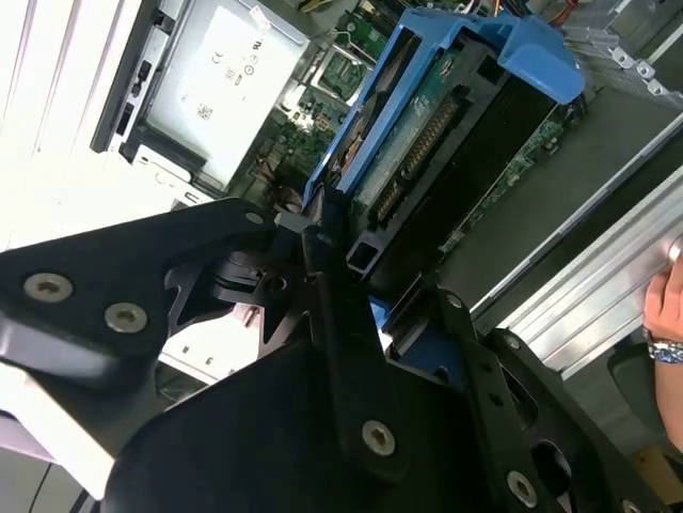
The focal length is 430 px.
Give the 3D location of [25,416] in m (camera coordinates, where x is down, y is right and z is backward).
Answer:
(0.025, -0.049, -0.065)

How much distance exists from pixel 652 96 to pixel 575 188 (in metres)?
0.083

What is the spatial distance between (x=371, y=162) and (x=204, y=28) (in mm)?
209

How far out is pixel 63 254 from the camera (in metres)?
0.073

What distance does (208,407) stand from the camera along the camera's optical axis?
0.210 feet

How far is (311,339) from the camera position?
84 millimetres

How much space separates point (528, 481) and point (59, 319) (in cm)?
7.9

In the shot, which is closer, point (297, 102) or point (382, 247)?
point (382, 247)

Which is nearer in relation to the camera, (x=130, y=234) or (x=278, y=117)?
(x=130, y=234)

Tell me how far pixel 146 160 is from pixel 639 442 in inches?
98.88

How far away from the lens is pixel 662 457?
1.939 m

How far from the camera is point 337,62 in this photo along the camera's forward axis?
418mm

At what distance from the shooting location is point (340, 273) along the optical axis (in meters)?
0.100

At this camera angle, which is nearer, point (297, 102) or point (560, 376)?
point (297, 102)

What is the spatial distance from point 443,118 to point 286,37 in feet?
0.702

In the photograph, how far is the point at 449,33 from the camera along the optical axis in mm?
119

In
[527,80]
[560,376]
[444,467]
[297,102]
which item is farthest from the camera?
[560,376]

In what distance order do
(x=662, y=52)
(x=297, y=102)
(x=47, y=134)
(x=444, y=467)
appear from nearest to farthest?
1. (x=444, y=467)
2. (x=662, y=52)
3. (x=297, y=102)
4. (x=47, y=134)

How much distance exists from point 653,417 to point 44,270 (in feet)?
2.965

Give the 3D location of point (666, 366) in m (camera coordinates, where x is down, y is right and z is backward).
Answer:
(0.160, 0.468, -0.599)

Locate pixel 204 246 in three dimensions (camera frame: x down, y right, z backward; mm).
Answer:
(-2, -30, -93)

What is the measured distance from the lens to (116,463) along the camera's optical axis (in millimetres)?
54

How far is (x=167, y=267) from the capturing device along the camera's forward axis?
0.082 meters
